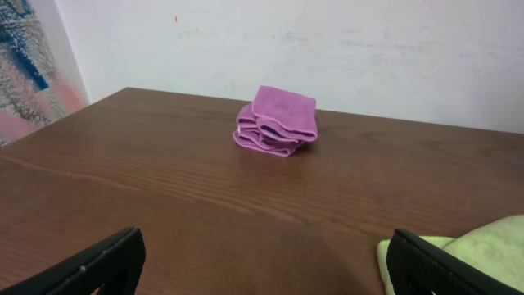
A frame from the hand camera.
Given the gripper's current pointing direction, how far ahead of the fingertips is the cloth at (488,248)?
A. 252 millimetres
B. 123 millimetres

B

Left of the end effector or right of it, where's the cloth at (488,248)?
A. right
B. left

A

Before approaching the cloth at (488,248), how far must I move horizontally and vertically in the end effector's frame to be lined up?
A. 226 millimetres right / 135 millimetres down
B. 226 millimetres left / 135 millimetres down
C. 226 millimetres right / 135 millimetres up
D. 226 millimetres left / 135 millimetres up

A

